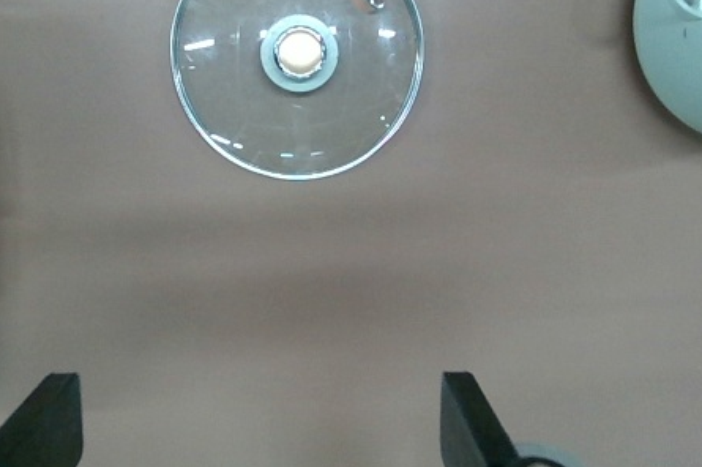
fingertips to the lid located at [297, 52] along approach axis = 0.38 metres.
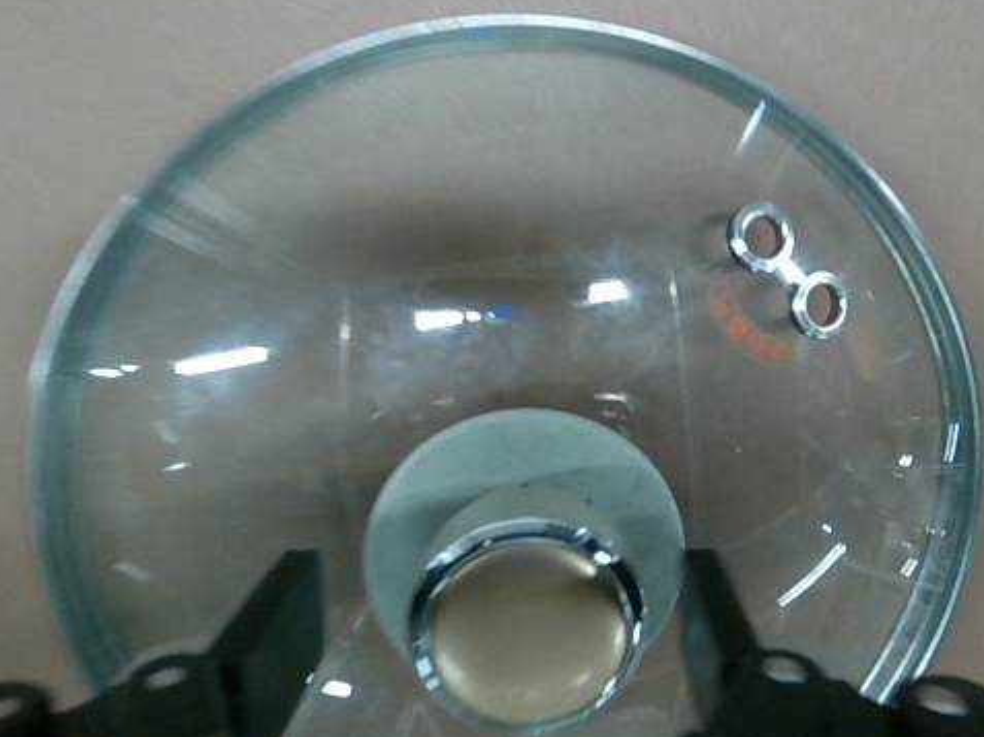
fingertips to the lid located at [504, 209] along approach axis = 0.04 metres.
